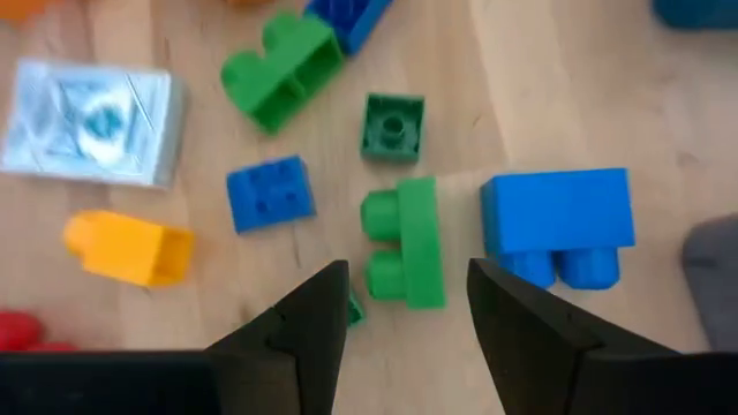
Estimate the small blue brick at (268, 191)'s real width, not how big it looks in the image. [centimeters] 4.3 centimeters.
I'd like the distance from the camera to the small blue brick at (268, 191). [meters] 0.195 meters.
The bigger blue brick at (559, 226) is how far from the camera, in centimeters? 17.1 centimeters.
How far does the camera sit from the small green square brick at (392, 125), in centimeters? 19.5 centimeters.
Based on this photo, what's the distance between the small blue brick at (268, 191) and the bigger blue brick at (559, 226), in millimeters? 144 millimeters.
